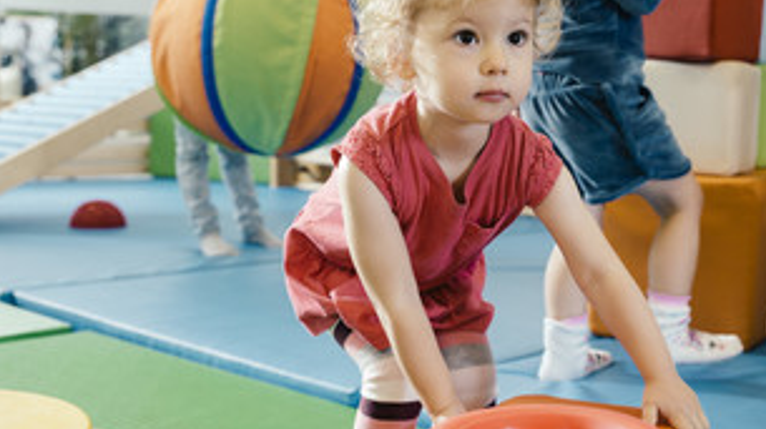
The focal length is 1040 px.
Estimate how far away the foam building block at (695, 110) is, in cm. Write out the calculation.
Endpoints: (645, 81), (760, 81)
Real size ~ 21.3 cm
Size in pixels = 760 - 645 = 115 px
Depth = focal length * real size / size in pixels = 1040 * 21.3 / 115 = 192.6 cm
